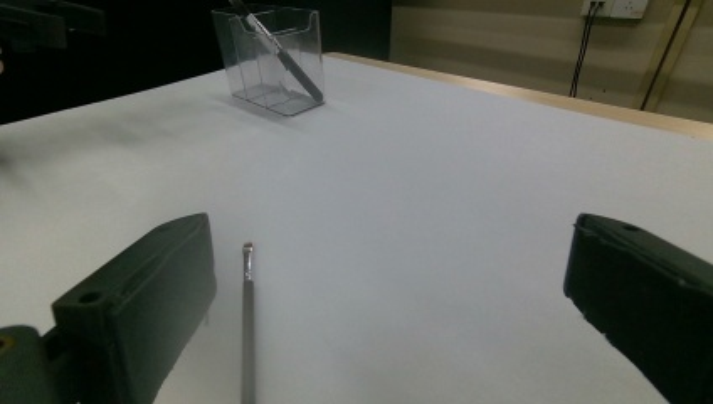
the spot at <503, 359> depth from viewpoint: 6 inches.
far object the spot at <288, 26> vs the spot at <322, 364>: The spot at <288, 26>.
the spot at <163, 184> depth from viewpoint: 12 inches.
depth reading for the spot at <54, 228>: 10 inches.
estimated 3D distance, the spot at <503, 359> to the spot at <288, 26>: 16 inches.
depth of the spot at <510, 53>: 55 inches.
